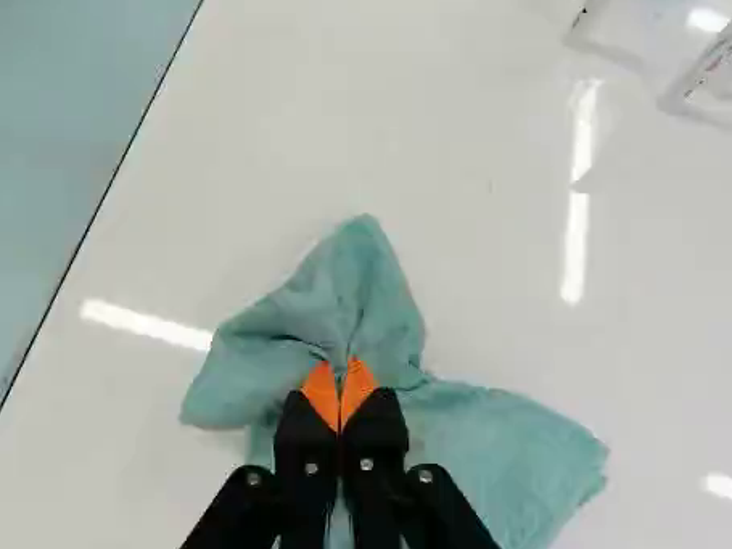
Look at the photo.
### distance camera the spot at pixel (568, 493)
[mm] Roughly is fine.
197 mm

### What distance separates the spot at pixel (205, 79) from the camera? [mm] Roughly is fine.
307 mm

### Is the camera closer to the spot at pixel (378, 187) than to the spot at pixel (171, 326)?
no

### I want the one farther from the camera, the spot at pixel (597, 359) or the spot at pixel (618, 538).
the spot at pixel (597, 359)

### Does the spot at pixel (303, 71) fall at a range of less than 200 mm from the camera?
no

